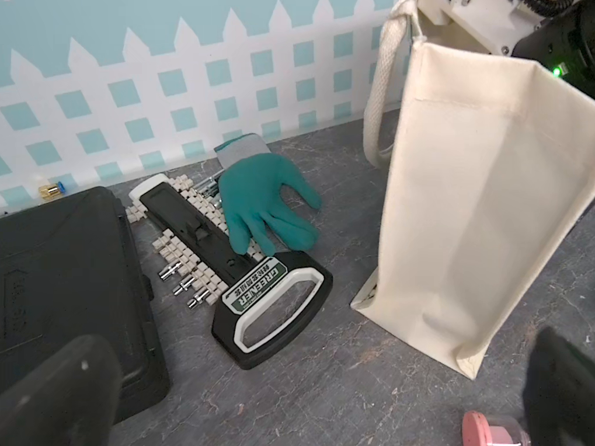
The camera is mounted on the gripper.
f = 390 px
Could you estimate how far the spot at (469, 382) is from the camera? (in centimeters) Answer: Approximately 37.0 cm
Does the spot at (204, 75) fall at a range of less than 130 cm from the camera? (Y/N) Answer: Y
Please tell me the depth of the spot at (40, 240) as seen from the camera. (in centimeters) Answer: Approximately 42.5 cm
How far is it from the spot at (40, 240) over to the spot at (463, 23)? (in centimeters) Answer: Approximately 43.6 cm
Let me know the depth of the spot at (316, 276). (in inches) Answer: Approximately 15.8 in
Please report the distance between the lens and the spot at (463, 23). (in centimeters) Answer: Approximately 24.6 cm
